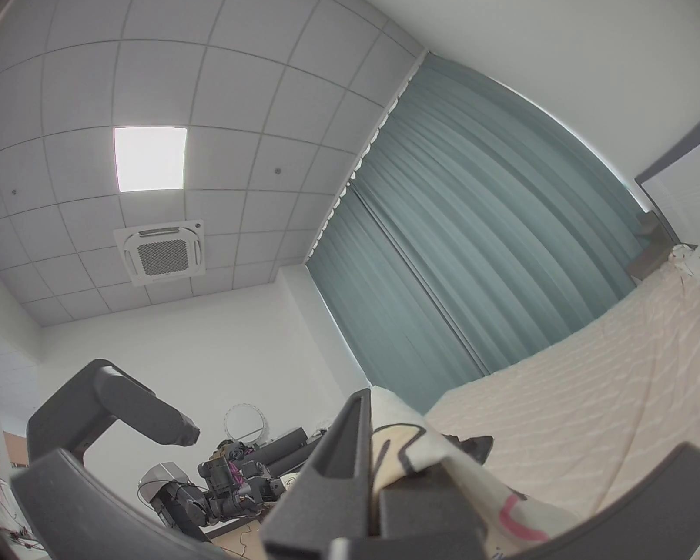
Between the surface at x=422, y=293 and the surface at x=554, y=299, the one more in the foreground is the surface at x=554, y=299.
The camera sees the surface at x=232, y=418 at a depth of 2.27 m.
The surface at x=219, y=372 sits 2.53 m from the camera.
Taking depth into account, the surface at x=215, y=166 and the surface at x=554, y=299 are 2.93 m apart.
